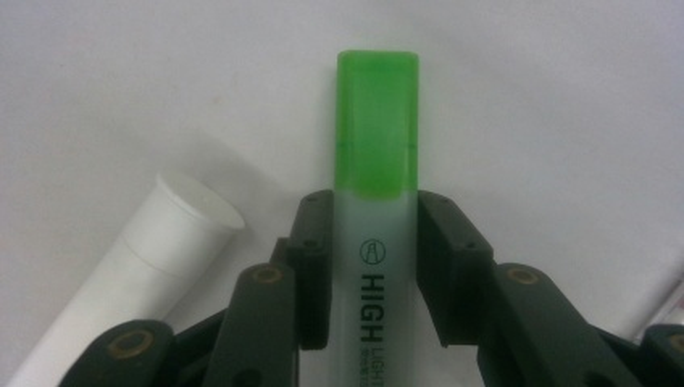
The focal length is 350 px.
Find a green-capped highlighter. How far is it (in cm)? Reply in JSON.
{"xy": [376, 181], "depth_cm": 8.0}
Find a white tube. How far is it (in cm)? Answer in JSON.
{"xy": [184, 223], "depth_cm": 8.8}
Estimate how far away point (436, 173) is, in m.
0.112
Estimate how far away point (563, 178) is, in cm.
11.2
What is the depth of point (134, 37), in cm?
11.1
